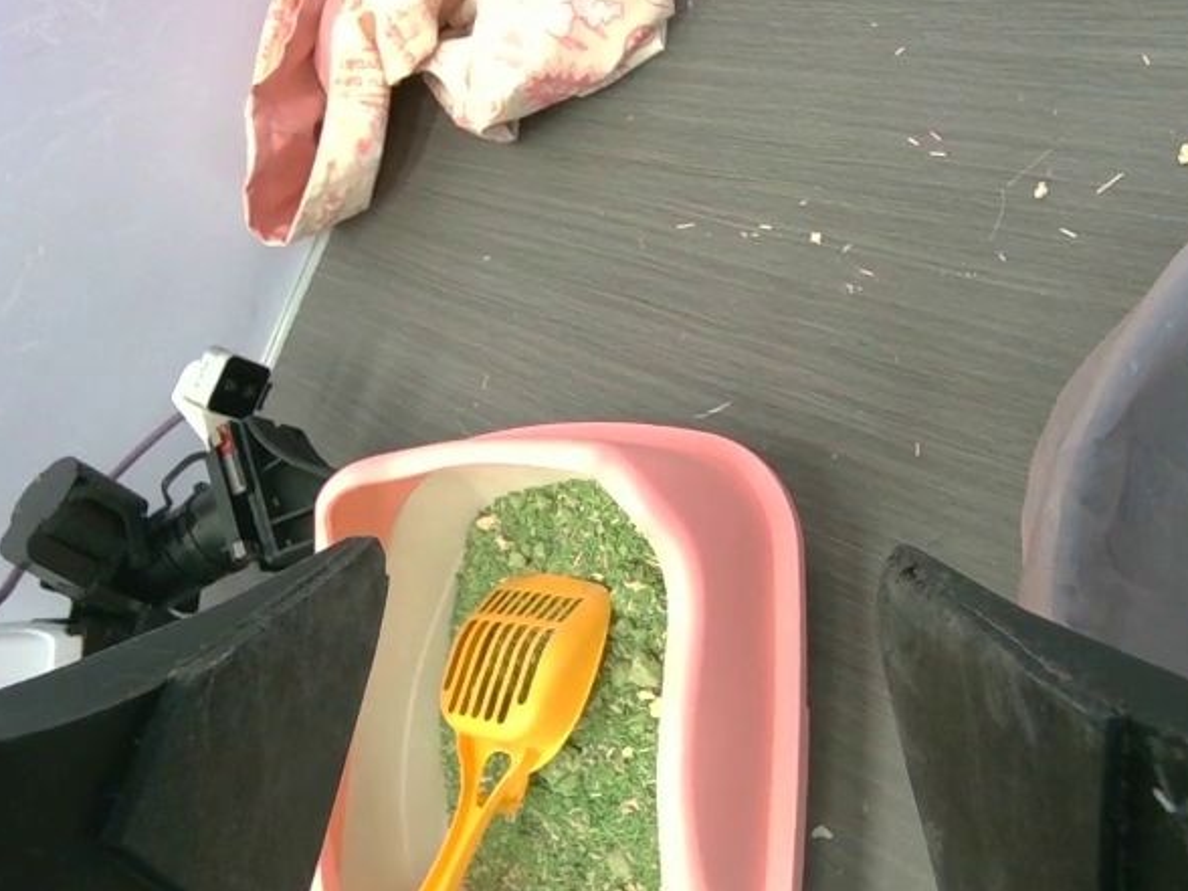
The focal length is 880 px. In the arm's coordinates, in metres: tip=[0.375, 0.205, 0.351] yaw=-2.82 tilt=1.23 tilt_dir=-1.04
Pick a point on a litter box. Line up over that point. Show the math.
Litter box: at (704, 496)
Going straight down, the gripper lands at: (971, 662)
Error right in the picture: about -0.090 m
Error up in the picture: about 0.071 m
Picture right, in the arm's axes = (cos(yaw), sin(yaw)) = (cos(-2.82), sin(-2.82)) = (-0.949, -0.316)
Picture up, in the arm's axes = (-sin(yaw), cos(yaw)) = (0.316, -0.949)
Move = error right * picture right + error up * picture up = -0.090 * (-0.949, -0.316) + 0.071 * (0.316, -0.949) = (0.108, -0.039) m
New position = tip + move = (0.375, 0.205) + (0.108, -0.039) = (0.483, 0.166) m
Length of the move = sqrt(0.108^2 + (-0.039)^2) = 0.115 m
Lined up before moving (within 0.02 m)? 0.115 >= 0.02, so no
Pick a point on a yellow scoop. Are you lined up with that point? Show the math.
Yellow scoop: at (530, 641)
Going straight down, the gripper lands at: (971, 662)
Error right in the picture: about -0.224 m
Error up in the picture: about 0.015 m
Picture right, in the arm's axes = (cos(yaw), sin(yaw)) = (cos(-2.82), sin(-2.82)) = (-0.949, -0.316)
Picture up, in the arm's axes = (-sin(yaw), cos(yaw)) = (0.316, -0.949)
Move = error right * picture right + error up * picture up = -0.224 * (-0.949, -0.316) + 0.015 * (0.316, -0.949) = (0.217, 0.057) m
New position = tip + move = (0.375, 0.205) + (0.217, 0.057) = (0.592, 0.262) m
Length of the move = sqrt(0.217^2 + 0.057^2) = 0.224 m
Lined up (within 0.02 m)? 0.224 >= 0.02, so no
